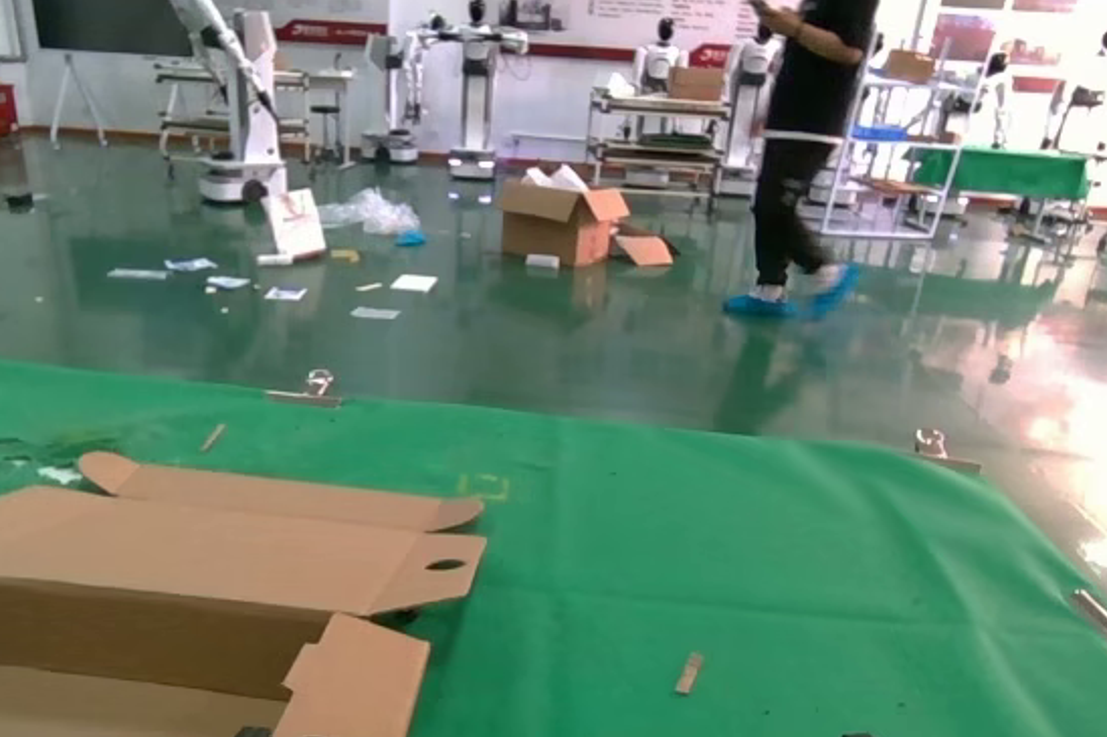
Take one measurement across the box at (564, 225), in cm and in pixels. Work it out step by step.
Actual size ≈ 55.4 cm
Endpoints: (503, 219), (608, 230)
Size in pixels = √((608 - 503)² + (230 - 219)²) = 106 px
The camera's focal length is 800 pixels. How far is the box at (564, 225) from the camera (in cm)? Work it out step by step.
Depth = focal length · actual size / size in pixels = 800 · 55.4 / 106 = 418.1 cm
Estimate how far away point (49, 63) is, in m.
5.56
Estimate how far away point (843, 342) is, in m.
3.33
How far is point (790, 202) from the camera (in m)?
3.21
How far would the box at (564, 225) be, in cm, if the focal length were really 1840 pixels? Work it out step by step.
Depth = focal length · actual size / size in pixels = 1840 · 55.4 / 106 = 961.7 cm
